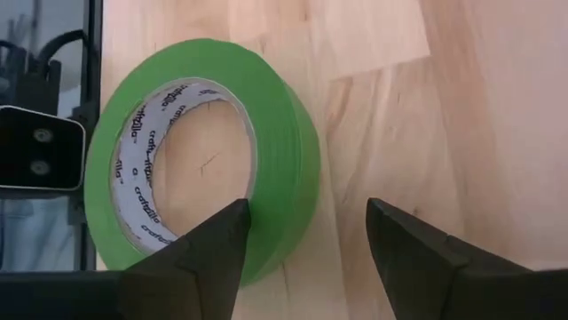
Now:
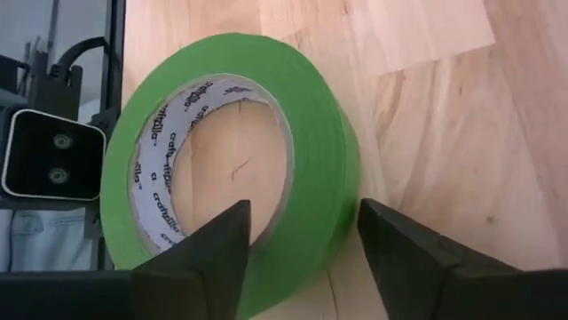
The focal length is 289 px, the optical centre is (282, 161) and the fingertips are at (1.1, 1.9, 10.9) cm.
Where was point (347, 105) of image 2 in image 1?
[302, 106]
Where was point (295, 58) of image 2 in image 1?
[260, 65]
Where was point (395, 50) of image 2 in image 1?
[345, 57]
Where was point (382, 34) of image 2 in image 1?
[335, 41]
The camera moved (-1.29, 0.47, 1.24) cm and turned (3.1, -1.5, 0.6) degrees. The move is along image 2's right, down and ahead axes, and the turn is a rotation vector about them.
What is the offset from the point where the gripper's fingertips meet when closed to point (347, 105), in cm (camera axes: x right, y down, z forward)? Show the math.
In image 1: (302, 106)
Lens distortion: small
Corrected for the turn = (302, 106) rotated by (-3.1, 1.5, -0.6) degrees = (309, 122)
Disparity in x = 309 - 347 = -38 px
Pixels from centre = 309 - 282 = 27 px
Depth = (focal length · move right - pixels from centre · move ahead) / disparity = (289 · (-1.29) - 27 · 1.24) / (-38) = (-372.81 - 33.48) / (-38) = -406.29 / (-38) = 10.7 cm
Right of the camera = (x - centre x) · depth / focal length = (347 - 282) · 10.7 / 289 = 2.4 cm
Down from the camera = (y - centre y) · depth / focal length = (105 - 161) · 10.7 / 289 = -2.1 cm
Offset = (right, down, depth) - fingertips = (2.4, -2.1, 10.7) - (1.1, 1.9, 10.9) = (1.3, -4.0, -0.2) cm
Between the fingers? no
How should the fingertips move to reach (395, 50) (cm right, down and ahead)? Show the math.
In image 1: (345, 57)
Lens distortion: small
Corrected for the turn = (345, 57) rotated by (-3.1, 1.5, -0.6) degrees = (351, 73)
Disparity in x = 351 - 395 = -44 px
Pixels from centre = 351 - 282 = 69 px
Depth = (focal length · move right - pixels from centre · move ahead) / disparity = (289 · (-1.29) - 69 · 1.24) / (-44) = (-372.81 - 85.56) / (-44) = -458.37 / (-44) = 10.4 cm
Right of the camera = (x - centre x) · depth / focal length = (395 - 282) · 10.4 / 289 = 4.1 cm
Down from the camera = (y - centre y) · depth / focal length = (50 - 161) · 10.4 / 289 = -4.0 cm
Offset = (right, down, depth) - fingertips = (4.1, -4.0, 10.4) - (1.1, 1.9, 10.9) = (3.0, -5.9, -0.5) cm
Between the fingers? no
